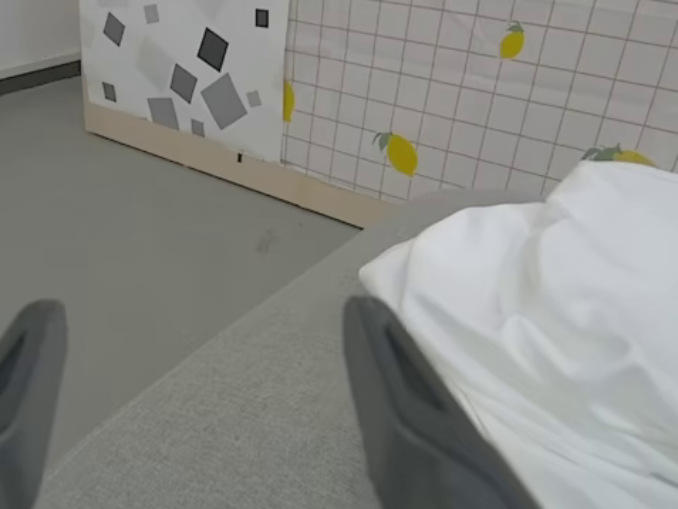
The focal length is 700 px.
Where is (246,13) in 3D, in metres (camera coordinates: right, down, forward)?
(-0.167, -0.437, 1.275)

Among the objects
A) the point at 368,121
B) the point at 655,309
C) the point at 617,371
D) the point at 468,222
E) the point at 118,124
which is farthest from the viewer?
the point at 118,124

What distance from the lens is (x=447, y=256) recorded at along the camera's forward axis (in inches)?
14.44

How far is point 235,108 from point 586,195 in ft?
3.491

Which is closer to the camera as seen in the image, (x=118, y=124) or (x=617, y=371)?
(x=617, y=371)

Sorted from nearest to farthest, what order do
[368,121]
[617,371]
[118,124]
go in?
[617,371], [368,121], [118,124]

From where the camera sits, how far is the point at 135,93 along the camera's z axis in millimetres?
1490

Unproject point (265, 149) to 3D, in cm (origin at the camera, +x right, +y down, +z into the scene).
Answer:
(-14.6, -20.6, 138.1)

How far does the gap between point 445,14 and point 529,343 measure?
0.898m

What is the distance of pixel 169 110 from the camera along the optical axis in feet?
4.786

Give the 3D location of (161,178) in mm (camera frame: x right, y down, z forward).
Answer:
(-381, -169, 1486)

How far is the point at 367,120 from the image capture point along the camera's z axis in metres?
1.246

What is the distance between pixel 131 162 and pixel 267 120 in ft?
1.254

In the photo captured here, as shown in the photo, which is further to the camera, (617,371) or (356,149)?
(356,149)

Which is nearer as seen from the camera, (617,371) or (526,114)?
(617,371)

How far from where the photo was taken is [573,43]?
1052mm

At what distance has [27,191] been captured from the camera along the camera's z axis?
137.6 cm

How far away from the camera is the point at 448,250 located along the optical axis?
0.368 m

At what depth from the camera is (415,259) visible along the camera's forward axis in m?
0.371

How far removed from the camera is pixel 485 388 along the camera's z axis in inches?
12.19

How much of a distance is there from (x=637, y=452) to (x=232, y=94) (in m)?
1.185

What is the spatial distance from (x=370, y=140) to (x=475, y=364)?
974 mm

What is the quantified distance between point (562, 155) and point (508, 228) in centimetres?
78.0
